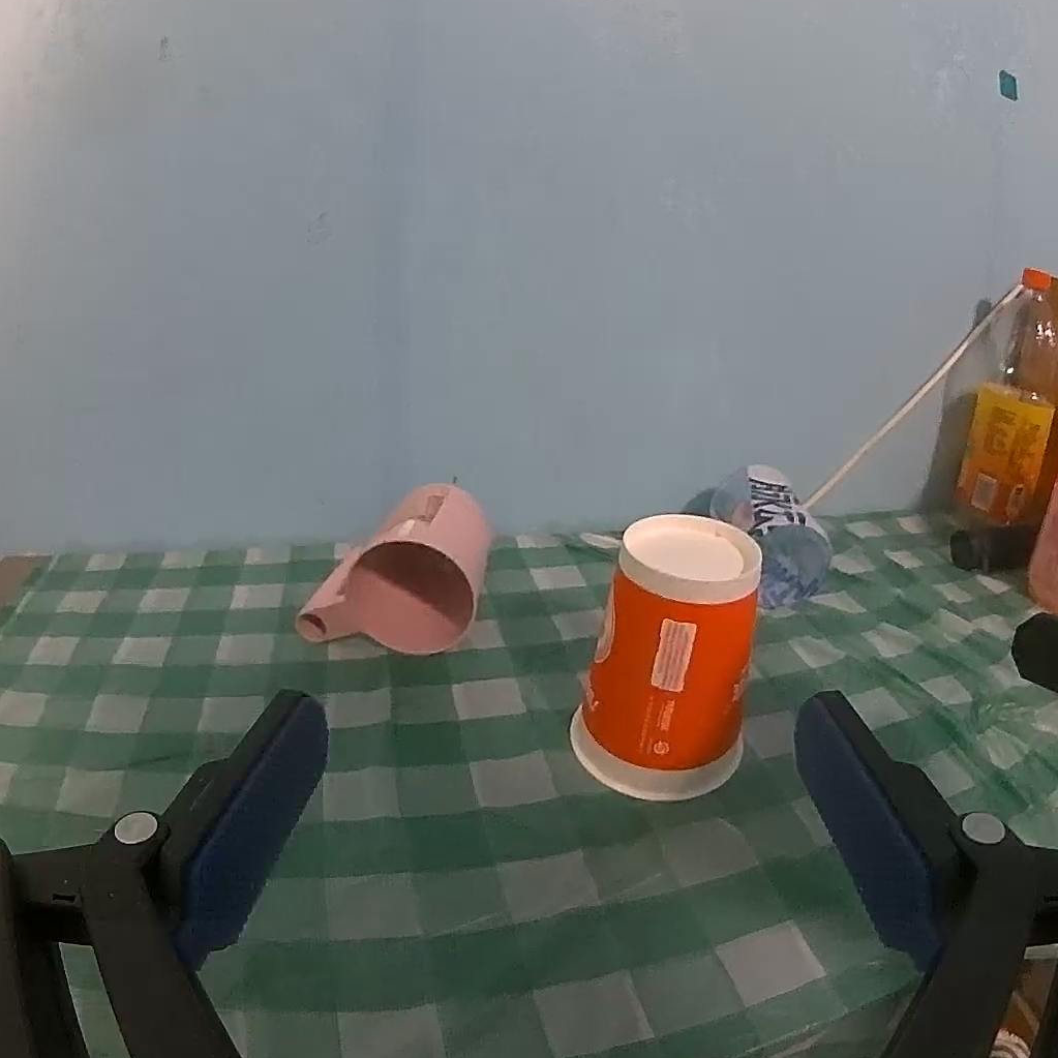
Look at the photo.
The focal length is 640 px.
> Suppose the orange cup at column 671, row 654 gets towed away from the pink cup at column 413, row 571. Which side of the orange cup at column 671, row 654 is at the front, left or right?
right
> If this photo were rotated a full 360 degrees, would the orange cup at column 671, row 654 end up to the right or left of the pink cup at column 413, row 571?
right
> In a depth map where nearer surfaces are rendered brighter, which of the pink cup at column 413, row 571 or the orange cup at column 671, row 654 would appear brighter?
the orange cup
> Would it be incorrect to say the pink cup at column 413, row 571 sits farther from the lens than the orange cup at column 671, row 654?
no
